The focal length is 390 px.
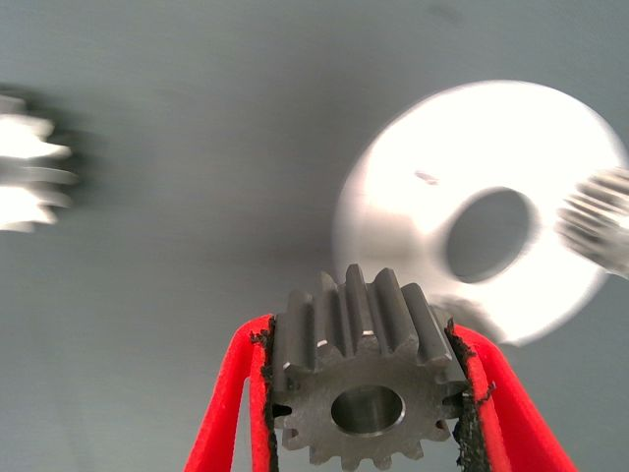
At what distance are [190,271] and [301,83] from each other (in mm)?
102

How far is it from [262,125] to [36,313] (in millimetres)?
148

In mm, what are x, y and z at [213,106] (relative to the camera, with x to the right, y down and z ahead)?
(-45, -56, 159)

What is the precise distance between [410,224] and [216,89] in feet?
0.34

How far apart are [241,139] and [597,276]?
0.20m

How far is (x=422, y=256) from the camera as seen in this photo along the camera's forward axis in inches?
7.47

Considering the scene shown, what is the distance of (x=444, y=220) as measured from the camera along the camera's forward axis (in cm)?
18.3

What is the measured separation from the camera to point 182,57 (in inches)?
5.94

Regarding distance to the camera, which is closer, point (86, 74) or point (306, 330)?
point (306, 330)

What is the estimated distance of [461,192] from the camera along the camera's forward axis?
0.18 m

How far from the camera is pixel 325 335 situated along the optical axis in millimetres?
75

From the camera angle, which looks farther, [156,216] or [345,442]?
[156,216]

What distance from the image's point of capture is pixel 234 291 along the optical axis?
0.636 feet

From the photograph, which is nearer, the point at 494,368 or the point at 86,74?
the point at 494,368

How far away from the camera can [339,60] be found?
0.513 feet

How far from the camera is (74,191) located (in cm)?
16.8

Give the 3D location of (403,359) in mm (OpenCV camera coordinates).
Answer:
(16, 23, 74)

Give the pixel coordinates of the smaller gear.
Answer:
(366, 388)
